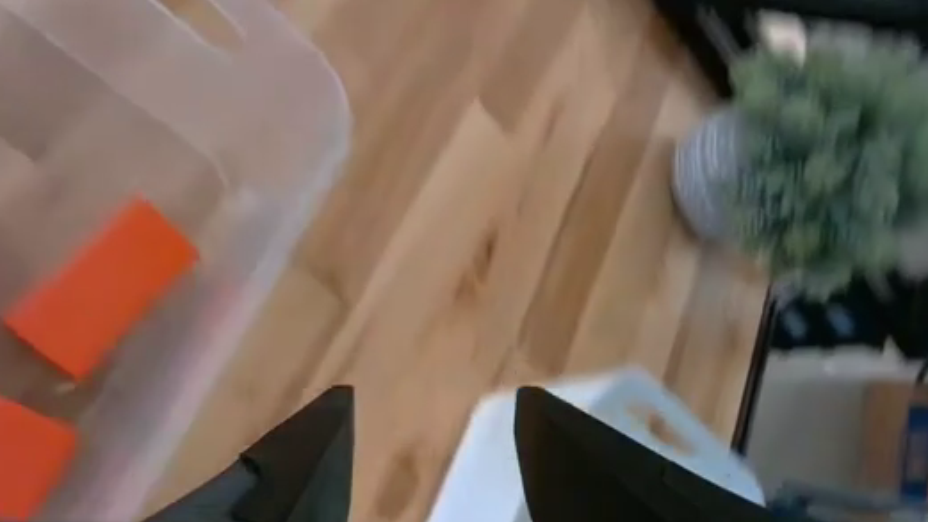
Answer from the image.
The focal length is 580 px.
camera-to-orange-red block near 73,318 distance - 17 centimeters.
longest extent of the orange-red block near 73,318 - 6 centimeters.
